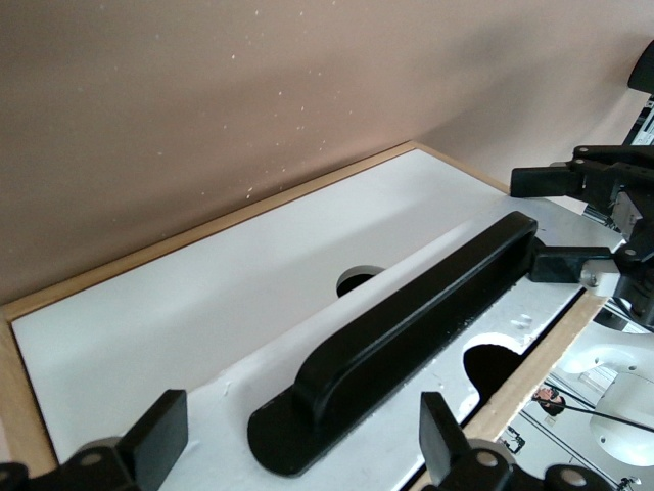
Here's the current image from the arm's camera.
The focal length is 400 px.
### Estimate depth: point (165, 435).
Roughly 13.0 centimeters

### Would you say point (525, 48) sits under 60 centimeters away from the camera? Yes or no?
Yes

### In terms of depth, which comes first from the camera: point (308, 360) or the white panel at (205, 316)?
Point (308, 360)

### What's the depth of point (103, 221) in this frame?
Roughly 22.5 centimeters

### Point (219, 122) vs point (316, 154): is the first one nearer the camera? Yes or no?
Yes

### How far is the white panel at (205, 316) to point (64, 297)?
Roughly 8.4 centimeters

